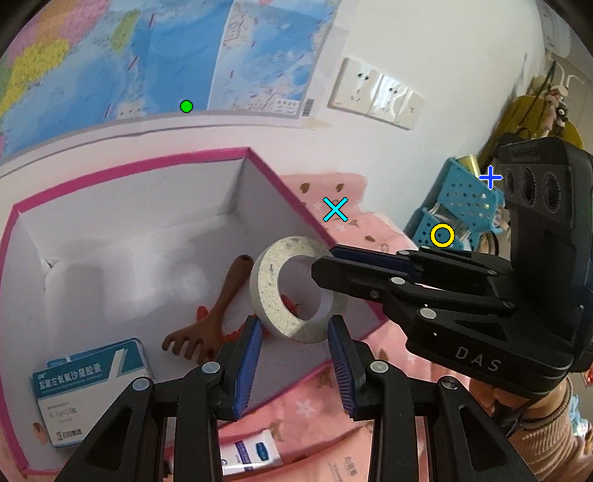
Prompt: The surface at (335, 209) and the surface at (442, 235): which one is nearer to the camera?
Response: the surface at (335, 209)

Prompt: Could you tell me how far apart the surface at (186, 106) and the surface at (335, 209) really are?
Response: ~31 cm

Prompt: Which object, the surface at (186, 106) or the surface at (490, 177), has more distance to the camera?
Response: the surface at (490, 177)

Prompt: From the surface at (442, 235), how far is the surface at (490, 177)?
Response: ~49 cm

